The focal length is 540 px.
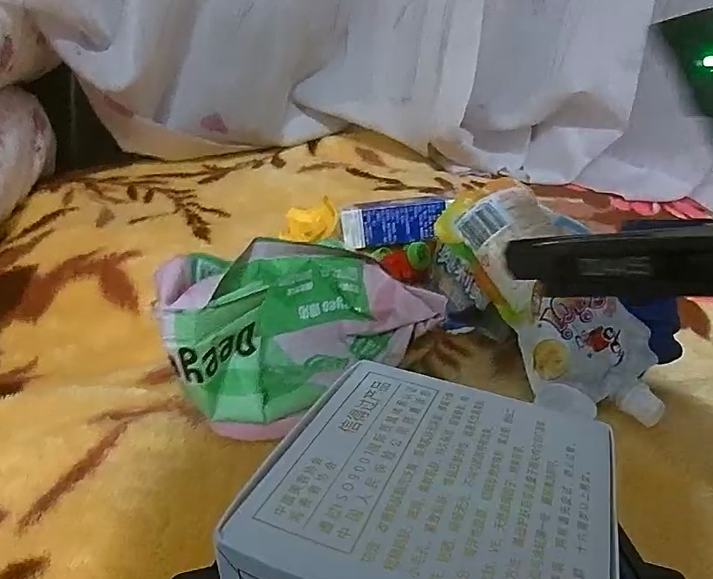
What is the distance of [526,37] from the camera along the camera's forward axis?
59.9 centimetres

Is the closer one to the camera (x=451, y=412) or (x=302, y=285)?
(x=451, y=412)

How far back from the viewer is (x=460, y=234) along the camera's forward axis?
0.311m

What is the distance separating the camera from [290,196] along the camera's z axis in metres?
0.539

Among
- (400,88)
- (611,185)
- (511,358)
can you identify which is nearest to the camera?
(511,358)

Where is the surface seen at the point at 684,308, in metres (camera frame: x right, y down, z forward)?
(0.301, 0.007, 0.431)

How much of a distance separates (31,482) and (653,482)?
27.7 centimetres

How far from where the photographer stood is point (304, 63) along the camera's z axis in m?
0.606

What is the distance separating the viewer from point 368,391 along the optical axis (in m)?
0.102

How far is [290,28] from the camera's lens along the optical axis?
55.0cm

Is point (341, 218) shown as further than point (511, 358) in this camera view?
Yes

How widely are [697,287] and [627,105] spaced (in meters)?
0.590

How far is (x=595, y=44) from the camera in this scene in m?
0.592

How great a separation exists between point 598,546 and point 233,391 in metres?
0.162

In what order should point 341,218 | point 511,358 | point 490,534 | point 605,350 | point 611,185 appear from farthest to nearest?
point 611,185
point 341,218
point 511,358
point 605,350
point 490,534

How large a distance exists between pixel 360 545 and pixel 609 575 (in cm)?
3.7

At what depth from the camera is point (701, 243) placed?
13.8cm

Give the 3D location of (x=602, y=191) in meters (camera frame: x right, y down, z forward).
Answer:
(0.335, -0.148, 0.687)

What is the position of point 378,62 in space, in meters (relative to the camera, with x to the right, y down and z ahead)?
(0.019, -0.277, 0.610)

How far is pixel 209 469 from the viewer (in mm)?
199

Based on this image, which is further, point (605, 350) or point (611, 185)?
point (611, 185)

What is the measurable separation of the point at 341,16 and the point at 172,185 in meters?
0.275

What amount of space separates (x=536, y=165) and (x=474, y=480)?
0.696 m
